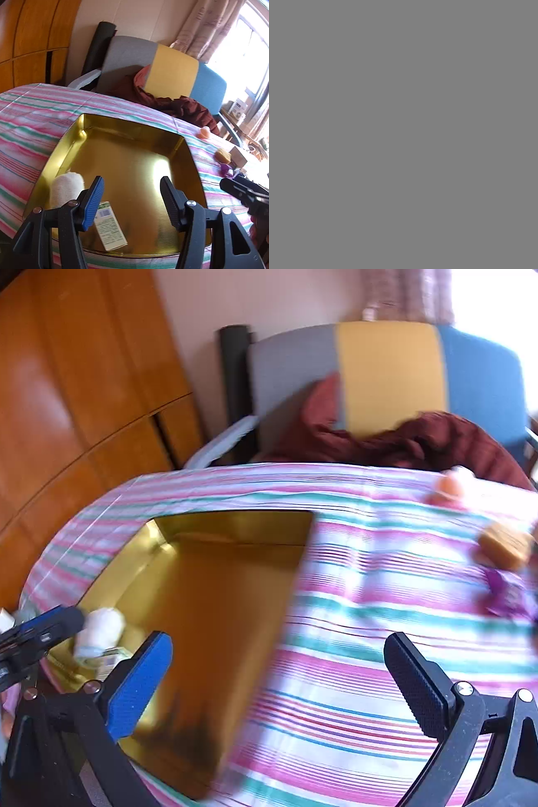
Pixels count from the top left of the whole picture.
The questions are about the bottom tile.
Which object, the point at column 306, row 613 or the point at column 364, row 549, has more distance to the camera? Answer: the point at column 364, row 549
depth of the point at column 453, row 521
Round it. Answer: 11in
how far away is the point at column 189, row 437 from the camera in this shot
Round it. Answer: 51in
